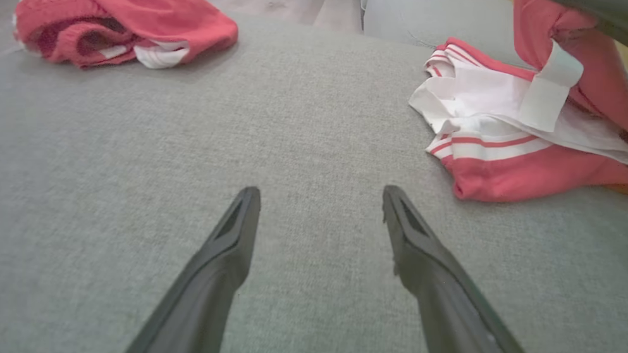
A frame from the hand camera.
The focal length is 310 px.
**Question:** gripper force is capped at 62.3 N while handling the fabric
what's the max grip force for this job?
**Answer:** 62.3 N

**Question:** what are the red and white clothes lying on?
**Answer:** a flat grey surface

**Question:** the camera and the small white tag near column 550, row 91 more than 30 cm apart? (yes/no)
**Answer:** No.

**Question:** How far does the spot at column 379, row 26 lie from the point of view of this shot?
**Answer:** It's 91.6 cm away.

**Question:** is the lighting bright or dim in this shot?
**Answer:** bright and fairly even

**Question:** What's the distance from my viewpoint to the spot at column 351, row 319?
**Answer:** Depth: 13.8 cm.

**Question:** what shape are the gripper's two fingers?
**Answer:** they're long and narrow, tapering toward the tips.

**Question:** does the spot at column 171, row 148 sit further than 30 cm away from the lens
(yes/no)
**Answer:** No.

